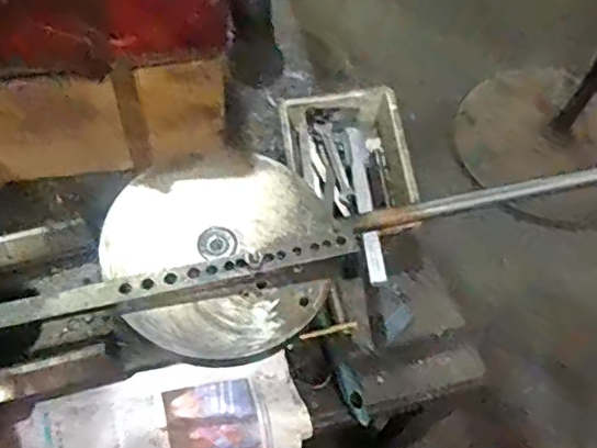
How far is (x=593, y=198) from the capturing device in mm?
1588

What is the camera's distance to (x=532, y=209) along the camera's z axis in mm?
1617

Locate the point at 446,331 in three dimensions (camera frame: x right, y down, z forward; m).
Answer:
(0.141, 0.106, 0.635)

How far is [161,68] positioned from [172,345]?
0.27 m

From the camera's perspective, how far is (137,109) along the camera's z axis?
24.63 inches

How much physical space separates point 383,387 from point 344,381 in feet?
0.12

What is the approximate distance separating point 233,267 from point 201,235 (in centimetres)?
5.1

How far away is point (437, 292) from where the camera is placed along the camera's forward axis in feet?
2.15

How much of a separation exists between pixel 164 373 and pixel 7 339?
0.486 ft

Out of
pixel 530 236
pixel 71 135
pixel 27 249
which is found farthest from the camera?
pixel 530 236

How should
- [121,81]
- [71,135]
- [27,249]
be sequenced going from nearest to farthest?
[27,249] → [121,81] → [71,135]

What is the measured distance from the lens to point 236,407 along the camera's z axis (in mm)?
569

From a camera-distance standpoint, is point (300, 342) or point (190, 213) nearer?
point (190, 213)

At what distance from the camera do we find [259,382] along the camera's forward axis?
0.59 metres

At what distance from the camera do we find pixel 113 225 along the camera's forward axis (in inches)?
20.37

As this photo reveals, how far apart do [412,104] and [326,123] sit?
3.876 feet

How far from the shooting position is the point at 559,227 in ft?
5.26

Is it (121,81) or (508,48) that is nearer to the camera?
(121,81)

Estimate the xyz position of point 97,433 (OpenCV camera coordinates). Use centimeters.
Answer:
(-18.3, 19.0, 54.5)

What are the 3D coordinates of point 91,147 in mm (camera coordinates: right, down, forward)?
(-232, -85, 686)

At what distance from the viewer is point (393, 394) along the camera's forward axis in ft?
1.97

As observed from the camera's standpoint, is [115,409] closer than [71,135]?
Yes

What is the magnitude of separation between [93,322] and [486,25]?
59.98 inches
